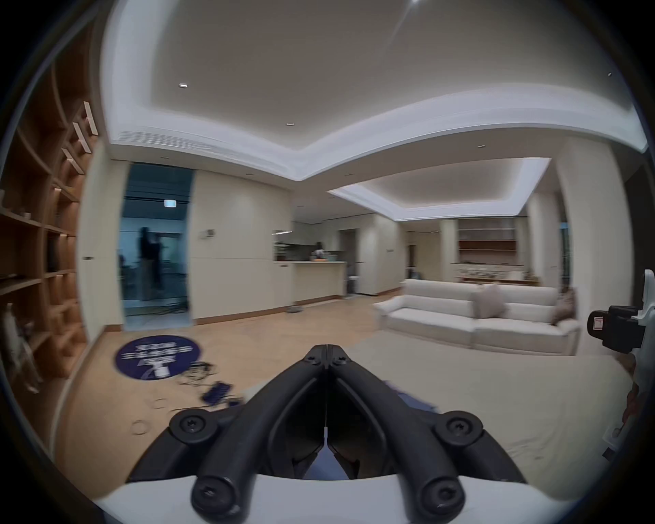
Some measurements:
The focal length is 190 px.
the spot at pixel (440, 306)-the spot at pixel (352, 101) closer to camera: the spot at pixel (352, 101)
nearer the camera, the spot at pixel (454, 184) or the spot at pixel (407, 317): the spot at pixel (407, 317)
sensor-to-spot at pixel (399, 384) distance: 0.73 meters
